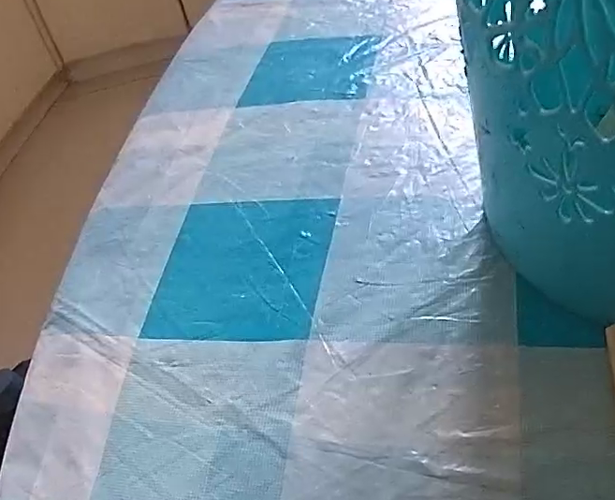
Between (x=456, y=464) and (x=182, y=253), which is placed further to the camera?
(x=182, y=253)

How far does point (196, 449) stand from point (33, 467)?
5.6 cm

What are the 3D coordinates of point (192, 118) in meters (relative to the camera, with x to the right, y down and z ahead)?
(-0.051, -0.058, 0.243)

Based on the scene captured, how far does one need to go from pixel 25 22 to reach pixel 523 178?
136.9 centimetres

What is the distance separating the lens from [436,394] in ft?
0.442

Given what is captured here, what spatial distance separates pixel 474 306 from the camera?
15.0 centimetres

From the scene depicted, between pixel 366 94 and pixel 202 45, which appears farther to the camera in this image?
pixel 202 45

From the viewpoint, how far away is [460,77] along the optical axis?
222mm

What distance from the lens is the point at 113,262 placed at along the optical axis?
0.643 ft

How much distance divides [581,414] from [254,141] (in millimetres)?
154

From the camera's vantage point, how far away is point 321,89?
23.5 cm

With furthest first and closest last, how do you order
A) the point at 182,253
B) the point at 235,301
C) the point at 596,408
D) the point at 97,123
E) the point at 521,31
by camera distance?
1. the point at 97,123
2. the point at 182,253
3. the point at 235,301
4. the point at 596,408
5. the point at 521,31

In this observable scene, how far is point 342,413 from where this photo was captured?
0.138 m

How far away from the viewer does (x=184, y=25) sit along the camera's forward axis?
3.942 ft

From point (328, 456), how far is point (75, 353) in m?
0.092

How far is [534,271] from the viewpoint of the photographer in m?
0.143

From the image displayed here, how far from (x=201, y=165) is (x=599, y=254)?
150 mm

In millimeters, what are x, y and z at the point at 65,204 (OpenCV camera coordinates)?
(-458, -101, 1021)

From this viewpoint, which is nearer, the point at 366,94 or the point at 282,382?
the point at 282,382

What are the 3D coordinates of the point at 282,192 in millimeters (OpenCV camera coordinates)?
(-9, -20, 198)

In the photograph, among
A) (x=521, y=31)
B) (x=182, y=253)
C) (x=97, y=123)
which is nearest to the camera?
(x=521, y=31)

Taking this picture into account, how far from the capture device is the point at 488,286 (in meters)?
0.153
